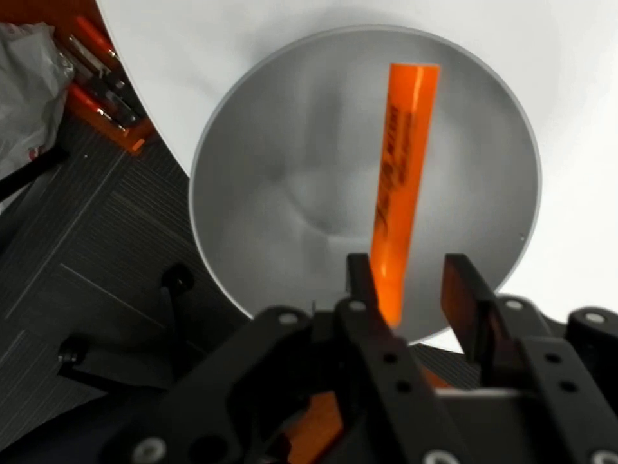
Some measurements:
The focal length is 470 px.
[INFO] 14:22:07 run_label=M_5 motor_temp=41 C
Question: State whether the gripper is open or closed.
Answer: It is open.

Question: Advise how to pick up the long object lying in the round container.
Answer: Close the fingers gently across its narrow width and lift it straight up so it clears the rim.

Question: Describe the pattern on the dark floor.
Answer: The dark floor has a pattern of thin, lighter parallel lines.

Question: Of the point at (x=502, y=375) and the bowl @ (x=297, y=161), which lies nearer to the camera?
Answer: Closer: the point at (x=502, y=375)

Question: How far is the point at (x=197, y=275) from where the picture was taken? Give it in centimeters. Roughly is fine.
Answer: Depth: 126 cm.

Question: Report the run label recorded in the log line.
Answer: The run label is M_5.

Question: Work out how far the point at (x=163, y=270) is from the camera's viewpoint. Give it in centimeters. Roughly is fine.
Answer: Estimated at 126 cm.

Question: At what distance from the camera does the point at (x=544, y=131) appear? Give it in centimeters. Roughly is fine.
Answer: Looks like 28 cm.

